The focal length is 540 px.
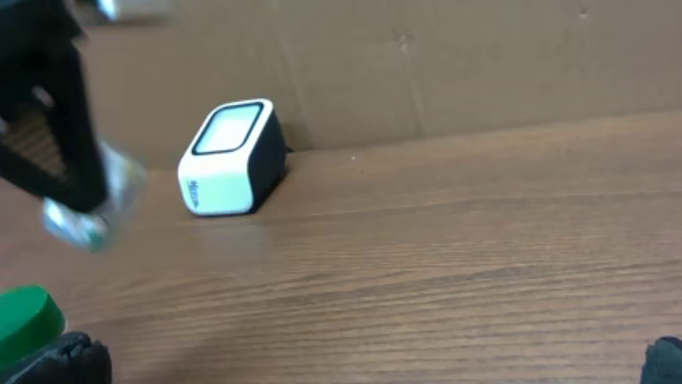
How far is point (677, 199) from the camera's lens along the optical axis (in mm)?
406

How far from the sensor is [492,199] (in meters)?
0.485

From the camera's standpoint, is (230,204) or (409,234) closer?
(409,234)

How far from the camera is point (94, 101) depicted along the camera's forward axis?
80.3cm

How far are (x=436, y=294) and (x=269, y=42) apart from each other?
0.397 m

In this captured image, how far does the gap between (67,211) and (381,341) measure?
20.6 centimetres

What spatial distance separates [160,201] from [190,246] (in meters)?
0.158

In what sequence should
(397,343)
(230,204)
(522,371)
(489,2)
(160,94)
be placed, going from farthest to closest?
(160,94) → (230,204) → (489,2) → (397,343) → (522,371)

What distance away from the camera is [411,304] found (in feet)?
1.284

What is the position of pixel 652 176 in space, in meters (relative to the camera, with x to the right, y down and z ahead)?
(0.270, -0.013, 0.445)

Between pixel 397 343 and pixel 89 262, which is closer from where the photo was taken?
pixel 397 343

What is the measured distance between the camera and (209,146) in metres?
0.610

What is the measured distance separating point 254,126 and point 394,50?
0.179m

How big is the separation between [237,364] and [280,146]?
0.313 m

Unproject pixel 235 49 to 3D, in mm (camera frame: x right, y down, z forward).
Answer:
(-129, -178, 676)

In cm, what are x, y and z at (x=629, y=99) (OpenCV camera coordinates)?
(30.8, -9.9, 54.9)

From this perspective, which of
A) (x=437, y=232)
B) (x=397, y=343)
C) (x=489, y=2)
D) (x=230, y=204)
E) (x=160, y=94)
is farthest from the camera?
(x=160, y=94)

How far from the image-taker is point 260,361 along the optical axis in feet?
1.270

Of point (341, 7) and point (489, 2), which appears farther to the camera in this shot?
point (341, 7)

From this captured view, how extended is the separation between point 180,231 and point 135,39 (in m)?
0.286

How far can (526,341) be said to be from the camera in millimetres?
331

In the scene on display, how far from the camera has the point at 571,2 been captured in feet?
1.703

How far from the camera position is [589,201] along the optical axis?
440 millimetres
